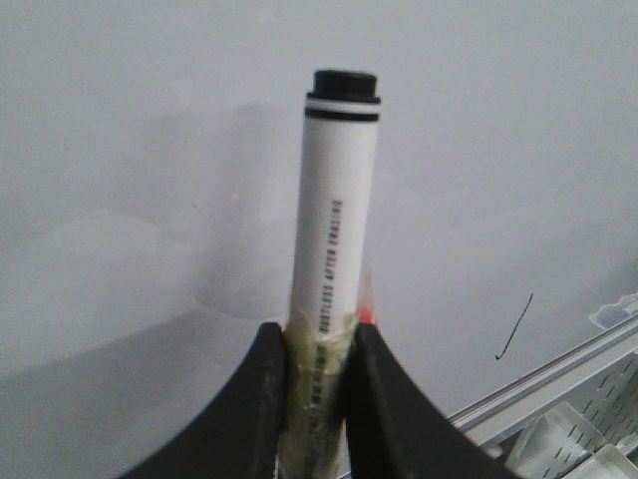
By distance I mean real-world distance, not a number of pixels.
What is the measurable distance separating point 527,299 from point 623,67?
12.8 cm

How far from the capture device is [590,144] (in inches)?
8.57

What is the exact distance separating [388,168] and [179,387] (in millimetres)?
100

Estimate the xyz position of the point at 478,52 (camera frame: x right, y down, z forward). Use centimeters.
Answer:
(4.9, -5.2, 15.4)

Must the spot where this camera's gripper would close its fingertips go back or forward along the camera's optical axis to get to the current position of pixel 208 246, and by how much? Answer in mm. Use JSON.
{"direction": "forward", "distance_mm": 22}

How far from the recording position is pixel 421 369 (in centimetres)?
25.0

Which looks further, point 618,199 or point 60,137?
point 618,199

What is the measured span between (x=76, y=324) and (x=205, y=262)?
0.04 metres

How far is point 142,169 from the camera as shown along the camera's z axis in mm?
117

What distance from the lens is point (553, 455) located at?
1.829ft

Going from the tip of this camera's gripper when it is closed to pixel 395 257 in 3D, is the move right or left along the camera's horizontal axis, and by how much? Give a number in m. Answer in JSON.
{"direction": "right", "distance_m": 0.029}

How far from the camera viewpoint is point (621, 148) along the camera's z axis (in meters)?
0.23

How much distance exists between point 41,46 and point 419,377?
222 millimetres

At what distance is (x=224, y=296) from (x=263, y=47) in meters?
0.08

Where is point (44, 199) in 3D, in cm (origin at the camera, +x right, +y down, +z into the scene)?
(-6.1, -0.5, 10.9)

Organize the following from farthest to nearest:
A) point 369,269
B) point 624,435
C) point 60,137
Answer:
point 624,435
point 369,269
point 60,137

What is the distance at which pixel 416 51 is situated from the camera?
0.463 ft

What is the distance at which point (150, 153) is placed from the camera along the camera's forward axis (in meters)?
0.12

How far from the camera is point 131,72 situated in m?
0.10

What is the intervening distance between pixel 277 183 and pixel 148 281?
0.146 ft

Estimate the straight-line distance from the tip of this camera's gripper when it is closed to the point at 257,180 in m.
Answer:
0.05

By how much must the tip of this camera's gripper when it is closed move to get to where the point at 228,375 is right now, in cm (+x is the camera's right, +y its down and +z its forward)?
(-3.2, 2.2, 5.8)

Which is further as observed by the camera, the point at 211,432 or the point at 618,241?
the point at 618,241

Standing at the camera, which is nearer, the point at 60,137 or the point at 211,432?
the point at 211,432

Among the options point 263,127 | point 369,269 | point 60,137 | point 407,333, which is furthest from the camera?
point 407,333

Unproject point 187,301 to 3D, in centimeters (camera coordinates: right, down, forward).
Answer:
(-3.9, 2.4, 14.6)

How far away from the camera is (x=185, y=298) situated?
0.14m
